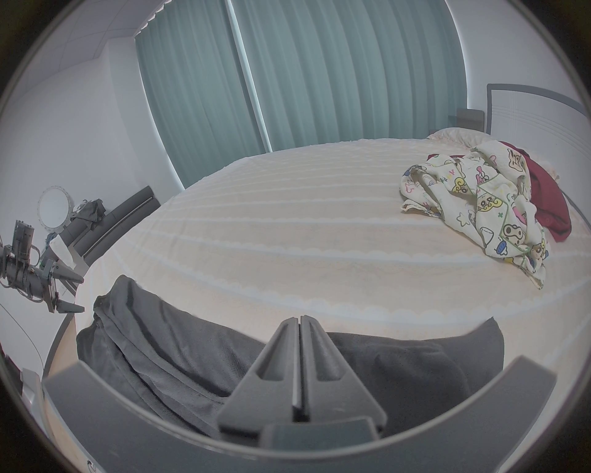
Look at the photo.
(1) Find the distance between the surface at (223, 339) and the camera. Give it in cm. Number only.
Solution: 13.5
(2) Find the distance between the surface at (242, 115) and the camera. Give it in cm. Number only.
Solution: 126.0
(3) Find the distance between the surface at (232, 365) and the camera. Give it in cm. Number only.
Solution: 11.3
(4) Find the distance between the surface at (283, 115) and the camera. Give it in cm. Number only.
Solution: 118.9
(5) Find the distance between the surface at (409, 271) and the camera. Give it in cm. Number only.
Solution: 15.8
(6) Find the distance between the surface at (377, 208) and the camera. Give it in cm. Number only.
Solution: 26.4
